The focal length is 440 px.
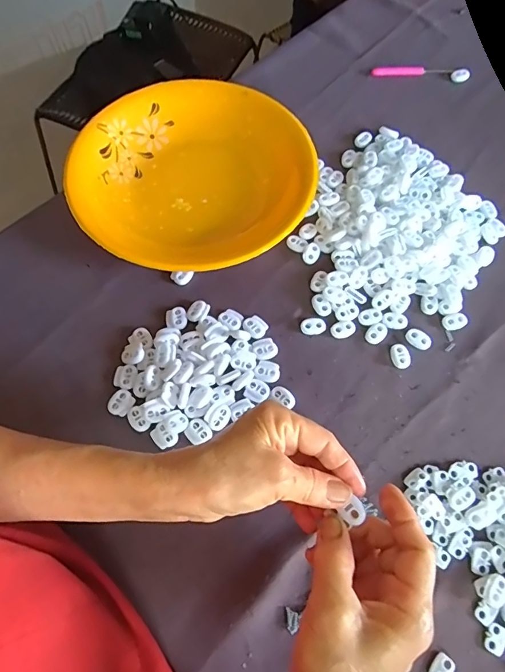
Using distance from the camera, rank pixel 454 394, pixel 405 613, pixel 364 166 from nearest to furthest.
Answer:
1. pixel 405 613
2. pixel 454 394
3. pixel 364 166

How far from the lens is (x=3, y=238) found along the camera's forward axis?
1.437ft

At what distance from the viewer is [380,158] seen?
0.481 meters

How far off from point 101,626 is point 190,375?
0.183 meters

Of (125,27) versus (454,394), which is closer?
(454,394)

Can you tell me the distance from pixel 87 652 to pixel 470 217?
0.487 metres

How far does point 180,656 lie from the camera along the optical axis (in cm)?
29.9

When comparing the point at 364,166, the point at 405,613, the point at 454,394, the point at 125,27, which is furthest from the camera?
the point at 125,27

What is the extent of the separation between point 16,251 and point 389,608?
430 millimetres

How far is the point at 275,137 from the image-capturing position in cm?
45.8

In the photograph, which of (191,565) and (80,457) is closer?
(80,457)

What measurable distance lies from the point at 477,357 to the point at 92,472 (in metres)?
0.334

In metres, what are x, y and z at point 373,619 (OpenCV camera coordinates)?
(0.064, 0.149, 0.231)

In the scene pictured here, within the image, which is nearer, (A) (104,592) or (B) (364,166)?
(A) (104,592)

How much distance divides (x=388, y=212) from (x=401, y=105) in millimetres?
190

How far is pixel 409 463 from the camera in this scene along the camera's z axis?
0.357 m

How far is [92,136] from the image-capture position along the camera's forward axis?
463 millimetres

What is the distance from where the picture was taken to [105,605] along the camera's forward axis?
29.4cm

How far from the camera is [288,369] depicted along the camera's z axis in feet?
1.279

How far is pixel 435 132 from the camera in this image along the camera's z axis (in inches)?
20.31

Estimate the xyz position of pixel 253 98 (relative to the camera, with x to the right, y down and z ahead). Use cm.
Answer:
(0.2, -26.0, 48.0)

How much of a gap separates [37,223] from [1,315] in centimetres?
10.4

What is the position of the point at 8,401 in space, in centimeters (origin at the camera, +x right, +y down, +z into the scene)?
(-20.1, 5.4, 36.1)
